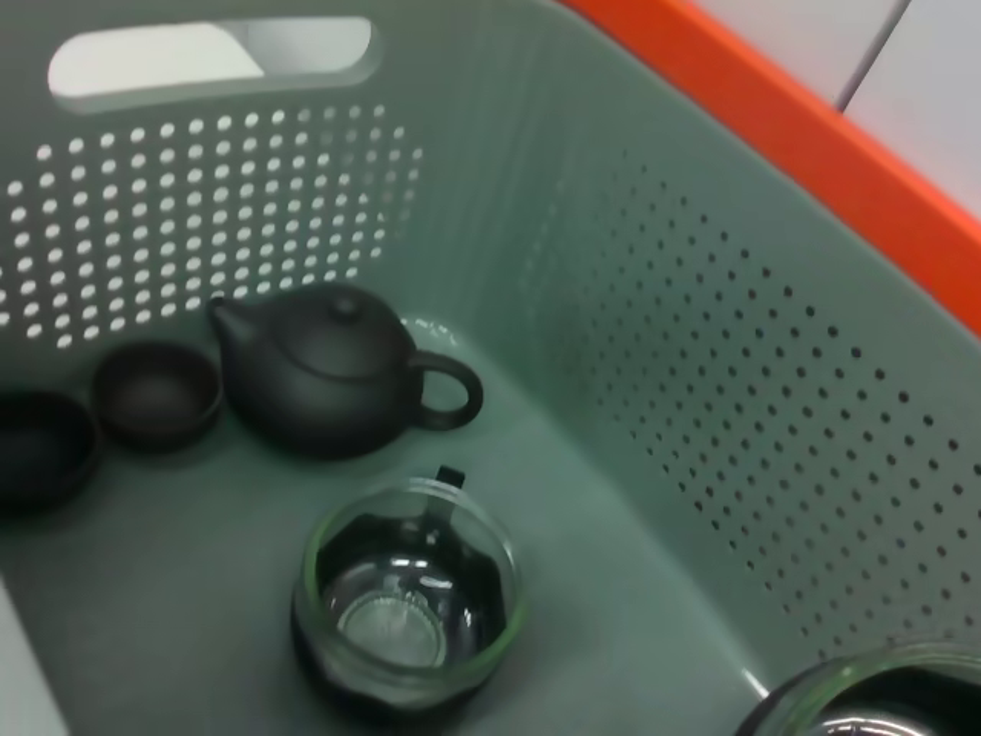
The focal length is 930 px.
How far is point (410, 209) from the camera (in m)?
0.395
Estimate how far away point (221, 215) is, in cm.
34.8
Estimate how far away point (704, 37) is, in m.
0.314
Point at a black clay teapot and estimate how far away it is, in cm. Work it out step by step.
Position in the image: (322, 364)
Opposite edges: (225, 384), (444, 356)
Size in pixels = sqrt((444 - 225)^2 + (384 - 356)^2) = 221 px
Physical size: about 8.6 cm
Depth = focal length * physical size / size in pixels = 930 * 8.6 / 221 = 36.2 cm
